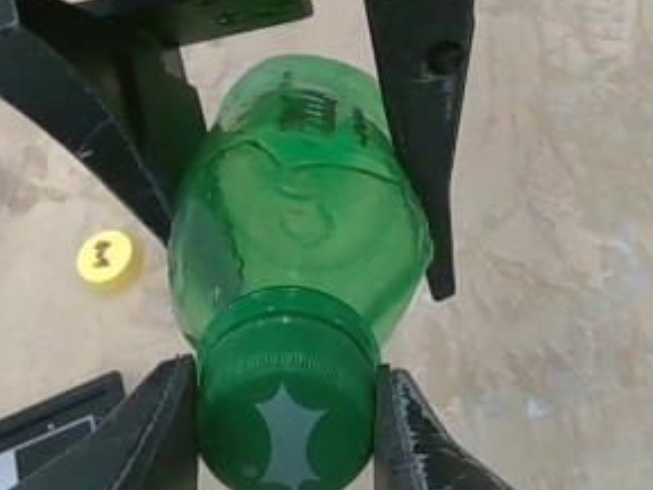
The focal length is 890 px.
- If the camera's view of one object were obstructed by the other after lining them up, which would be getting obstructed, the yellow cap @ <109, 262> or the green bottle @ <302, 239>? Answer in JSON.
- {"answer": "the yellow cap"}
- To find the yellow cap @ <109, 262> in a copy of this photo flipped top-to-bottom, should you look on the left or right? Answer in JSON.
- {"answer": "left"}
- The arm sets a ruler down so it separates the yellow cap @ <109, 262> from the green bottle @ <302, 239>. Which side of the ruler is the yellow cap @ <109, 262> on in the image, left or right? Answer in JSON.
- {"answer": "left"}
